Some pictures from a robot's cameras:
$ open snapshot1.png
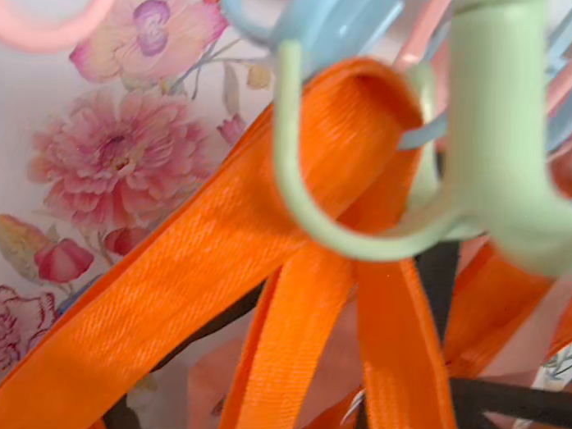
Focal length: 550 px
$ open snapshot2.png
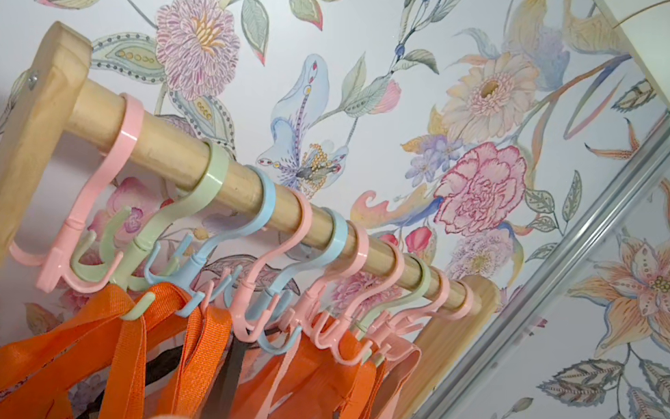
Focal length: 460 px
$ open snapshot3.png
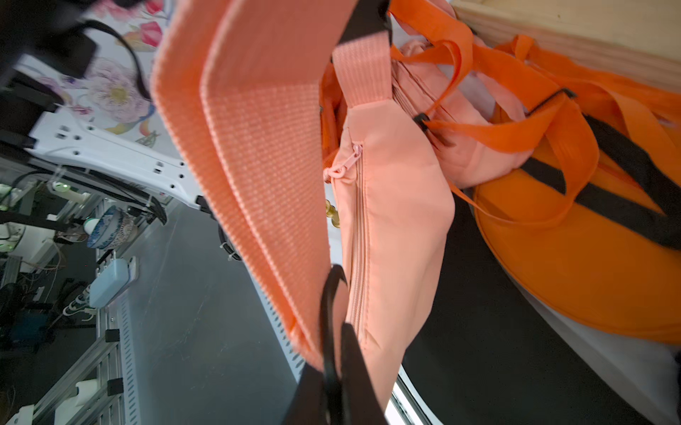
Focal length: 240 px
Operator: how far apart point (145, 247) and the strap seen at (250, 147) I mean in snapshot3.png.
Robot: 0.777m
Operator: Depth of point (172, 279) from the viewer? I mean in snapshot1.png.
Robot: 0.130m
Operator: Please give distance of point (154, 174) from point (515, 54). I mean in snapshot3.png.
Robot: 0.538m
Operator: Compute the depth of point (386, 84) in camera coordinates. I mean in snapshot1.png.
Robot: 0.125m
